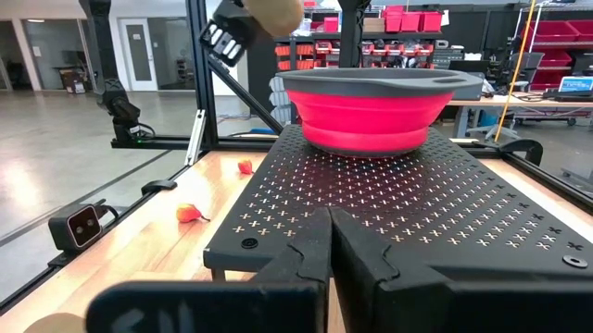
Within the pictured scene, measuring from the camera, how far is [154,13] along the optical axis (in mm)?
4824

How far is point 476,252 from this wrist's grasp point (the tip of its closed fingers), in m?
0.12

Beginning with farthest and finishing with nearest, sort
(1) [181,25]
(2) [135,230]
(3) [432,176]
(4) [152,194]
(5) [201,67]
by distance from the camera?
(1) [181,25] > (5) [201,67] > (4) [152,194] > (2) [135,230] > (3) [432,176]

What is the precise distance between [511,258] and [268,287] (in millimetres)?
194

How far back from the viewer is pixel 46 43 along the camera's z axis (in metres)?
4.89

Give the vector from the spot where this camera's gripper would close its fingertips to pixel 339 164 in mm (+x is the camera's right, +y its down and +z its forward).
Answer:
(28, -22, 207)

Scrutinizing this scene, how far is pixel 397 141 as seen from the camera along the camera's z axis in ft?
1.02

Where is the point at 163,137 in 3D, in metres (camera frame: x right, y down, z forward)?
(-0.544, -0.115, 1.102)

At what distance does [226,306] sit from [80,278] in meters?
0.51

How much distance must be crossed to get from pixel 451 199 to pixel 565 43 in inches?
162.07

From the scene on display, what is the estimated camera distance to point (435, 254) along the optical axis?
17.6cm

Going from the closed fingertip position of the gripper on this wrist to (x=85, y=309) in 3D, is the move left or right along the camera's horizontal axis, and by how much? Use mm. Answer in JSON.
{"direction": "left", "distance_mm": 34}

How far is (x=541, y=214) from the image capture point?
0.21 meters

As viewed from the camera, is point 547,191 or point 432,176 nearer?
point 432,176

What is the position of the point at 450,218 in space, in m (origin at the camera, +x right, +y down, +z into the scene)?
(0.109, 0.039, 0.213)

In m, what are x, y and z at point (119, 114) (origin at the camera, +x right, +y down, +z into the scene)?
(-0.655, -0.188, 1.008)

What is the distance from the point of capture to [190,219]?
1.842 feet

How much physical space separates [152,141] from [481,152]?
1.14m

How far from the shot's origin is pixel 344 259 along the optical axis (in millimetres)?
77

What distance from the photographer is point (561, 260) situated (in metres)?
0.17

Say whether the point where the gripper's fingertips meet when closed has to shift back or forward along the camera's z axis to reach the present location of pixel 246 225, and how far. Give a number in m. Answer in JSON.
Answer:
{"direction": "forward", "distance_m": 0.095}

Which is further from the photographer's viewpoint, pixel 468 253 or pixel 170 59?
pixel 170 59

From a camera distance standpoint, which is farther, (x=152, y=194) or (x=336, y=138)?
(x=152, y=194)

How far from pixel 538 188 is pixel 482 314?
2.555 feet

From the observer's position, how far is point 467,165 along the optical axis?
0.31 metres

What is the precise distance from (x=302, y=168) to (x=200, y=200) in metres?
0.42

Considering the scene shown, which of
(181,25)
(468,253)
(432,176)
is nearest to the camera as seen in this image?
(468,253)
